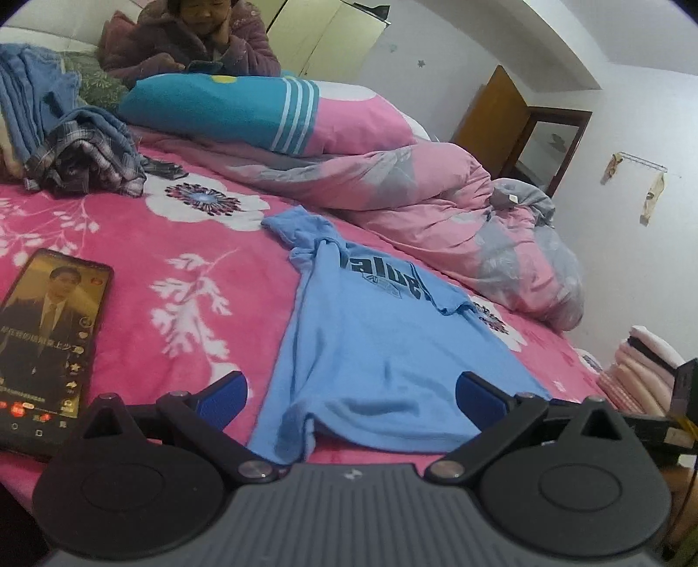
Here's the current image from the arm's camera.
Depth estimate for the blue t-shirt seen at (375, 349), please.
32.2 centimetres
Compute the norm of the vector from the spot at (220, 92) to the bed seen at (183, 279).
51.4 centimetres
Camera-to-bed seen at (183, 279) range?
25.5 centimetres
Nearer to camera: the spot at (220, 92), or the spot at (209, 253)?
the spot at (209, 253)
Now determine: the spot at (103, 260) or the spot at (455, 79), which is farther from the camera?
the spot at (455, 79)
